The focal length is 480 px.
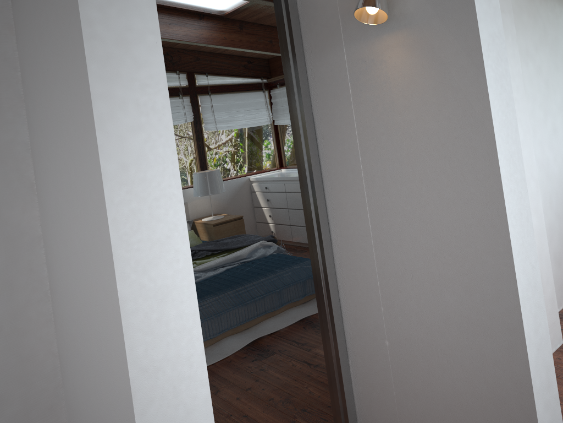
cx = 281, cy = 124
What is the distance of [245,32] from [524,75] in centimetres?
302

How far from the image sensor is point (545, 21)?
3.54 metres

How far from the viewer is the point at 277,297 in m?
3.80

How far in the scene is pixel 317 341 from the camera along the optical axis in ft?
10.7

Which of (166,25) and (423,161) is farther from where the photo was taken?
(166,25)

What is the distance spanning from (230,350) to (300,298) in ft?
2.64

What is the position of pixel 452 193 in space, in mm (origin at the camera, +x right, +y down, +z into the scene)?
(560, 227, 1573)

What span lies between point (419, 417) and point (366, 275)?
1.73 feet

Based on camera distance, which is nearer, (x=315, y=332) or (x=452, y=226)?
(x=452, y=226)

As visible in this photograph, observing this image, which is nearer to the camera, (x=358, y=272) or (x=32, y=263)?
(x=32, y=263)

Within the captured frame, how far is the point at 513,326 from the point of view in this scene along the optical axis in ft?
4.78

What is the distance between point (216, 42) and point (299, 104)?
3.26 meters

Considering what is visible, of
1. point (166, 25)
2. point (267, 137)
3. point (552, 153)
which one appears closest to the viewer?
point (552, 153)

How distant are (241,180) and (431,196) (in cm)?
509

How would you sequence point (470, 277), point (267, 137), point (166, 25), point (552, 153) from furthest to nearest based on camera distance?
point (267, 137) > point (166, 25) > point (552, 153) > point (470, 277)

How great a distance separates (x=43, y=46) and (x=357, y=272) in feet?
4.67

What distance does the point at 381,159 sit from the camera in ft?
5.86

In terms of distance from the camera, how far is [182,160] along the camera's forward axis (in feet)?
20.4

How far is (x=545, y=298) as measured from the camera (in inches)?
106

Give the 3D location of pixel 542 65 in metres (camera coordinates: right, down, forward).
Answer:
(1.87, -0.42, 3.43)

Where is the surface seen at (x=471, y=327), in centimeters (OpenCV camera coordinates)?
(62, 66, 157)

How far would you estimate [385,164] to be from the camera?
1.77 m

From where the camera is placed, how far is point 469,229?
5.05 feet
